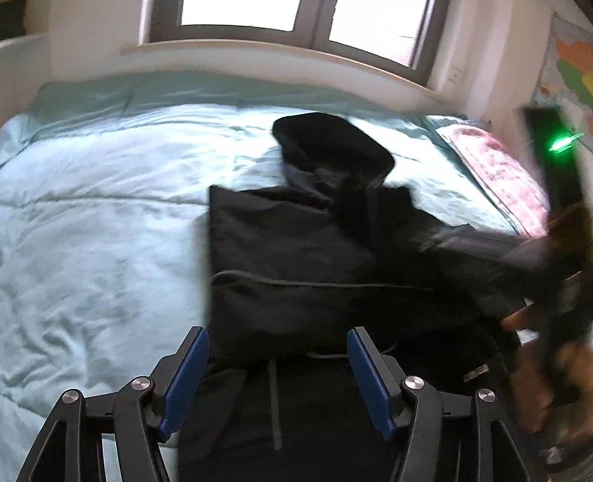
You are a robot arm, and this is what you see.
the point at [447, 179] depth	72.2 cm.
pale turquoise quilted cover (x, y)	[86, 243]
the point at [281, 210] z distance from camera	34.8 cm.
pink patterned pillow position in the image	[497, 171]
